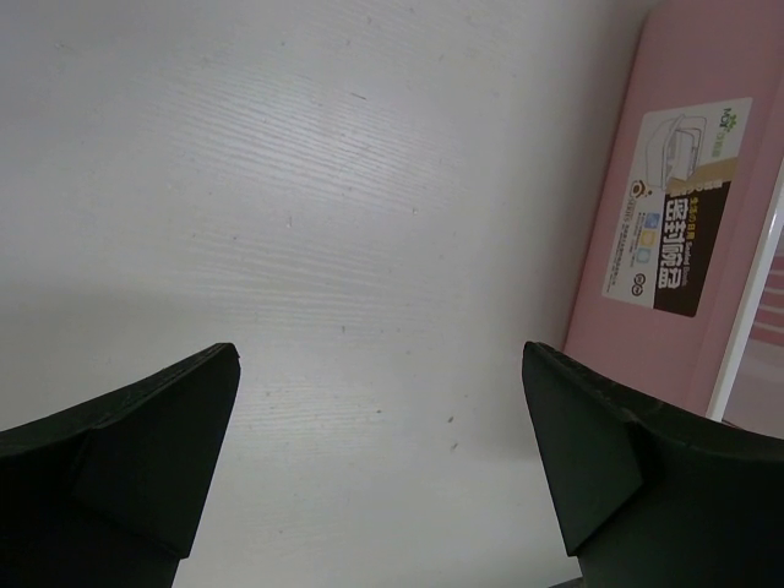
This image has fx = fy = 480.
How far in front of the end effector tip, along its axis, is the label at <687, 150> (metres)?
0.218 metres
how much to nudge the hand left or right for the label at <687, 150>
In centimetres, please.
21.8 centimetres right
